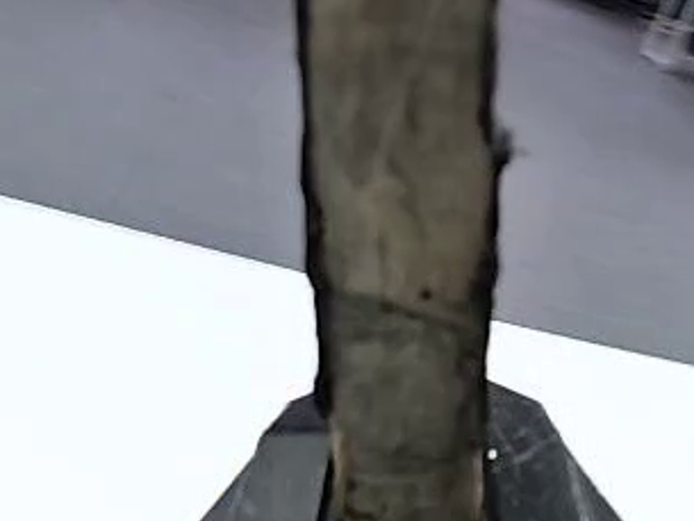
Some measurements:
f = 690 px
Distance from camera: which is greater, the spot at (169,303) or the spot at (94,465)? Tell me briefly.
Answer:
The spot at (169,303) lies farther out.
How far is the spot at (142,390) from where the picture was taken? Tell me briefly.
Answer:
About 34.4 cm.
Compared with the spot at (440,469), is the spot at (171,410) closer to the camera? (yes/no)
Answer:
no
